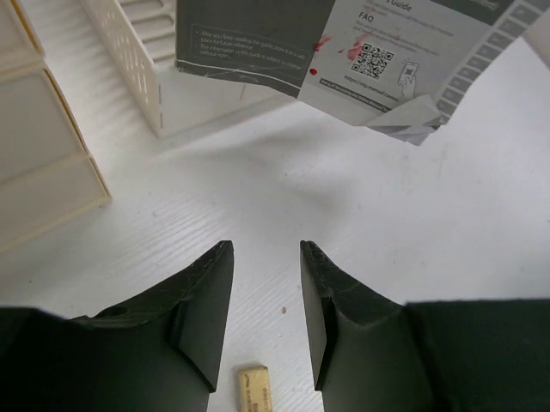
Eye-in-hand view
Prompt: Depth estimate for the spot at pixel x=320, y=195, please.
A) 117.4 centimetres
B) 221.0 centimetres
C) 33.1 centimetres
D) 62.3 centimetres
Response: C) 33.1 centimetres

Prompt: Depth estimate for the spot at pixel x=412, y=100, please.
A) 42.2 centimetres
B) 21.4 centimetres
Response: B) 21.4 centimetres

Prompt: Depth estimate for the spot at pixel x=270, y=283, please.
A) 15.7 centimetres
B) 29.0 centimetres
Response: B) 29.0 centimetres

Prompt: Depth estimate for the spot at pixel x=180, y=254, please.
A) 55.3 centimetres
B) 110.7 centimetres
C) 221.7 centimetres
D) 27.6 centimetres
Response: D) 27.6 centimetres

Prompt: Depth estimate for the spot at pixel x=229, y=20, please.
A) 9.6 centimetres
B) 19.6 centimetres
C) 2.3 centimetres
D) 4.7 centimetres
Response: B) 19.6 centimetres

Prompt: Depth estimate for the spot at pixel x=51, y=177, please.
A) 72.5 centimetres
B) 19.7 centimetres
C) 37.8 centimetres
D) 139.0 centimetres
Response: B) 19.7 centimetres

